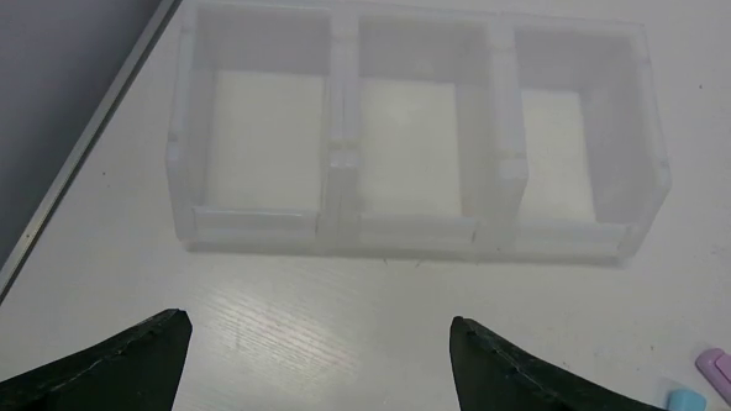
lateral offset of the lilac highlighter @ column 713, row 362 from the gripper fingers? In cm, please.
31.0 cm right
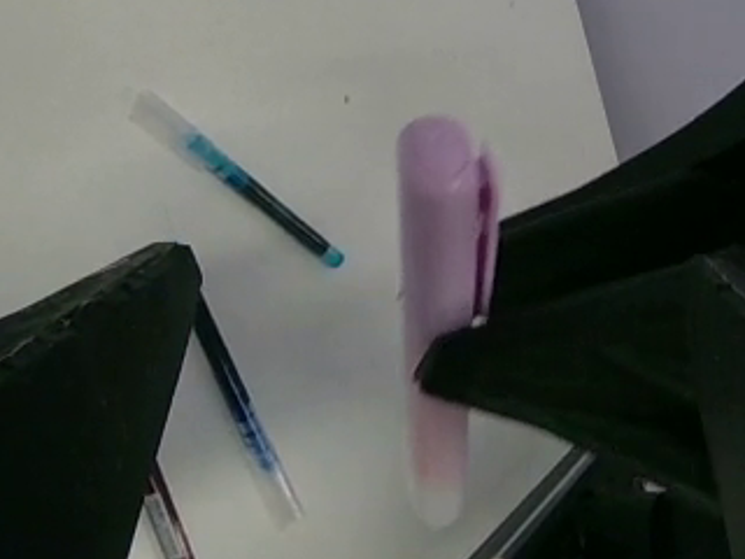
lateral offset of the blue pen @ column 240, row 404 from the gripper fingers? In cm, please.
9.9 cm left
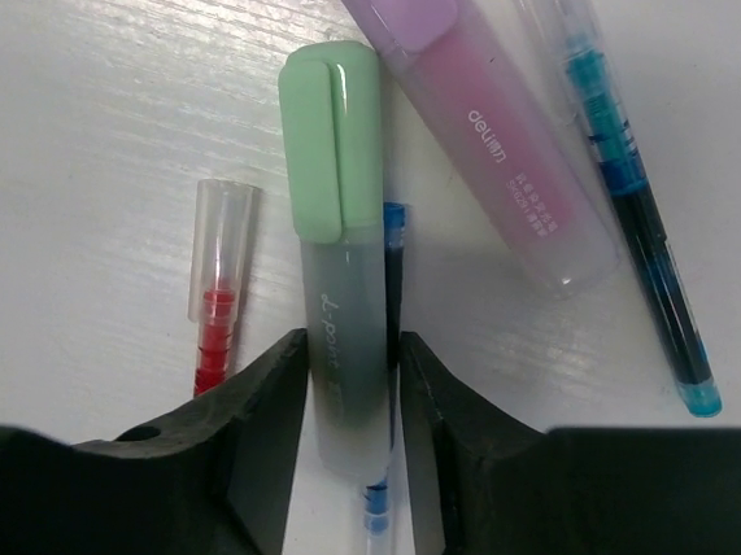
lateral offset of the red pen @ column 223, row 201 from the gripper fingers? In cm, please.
3.5 cm left
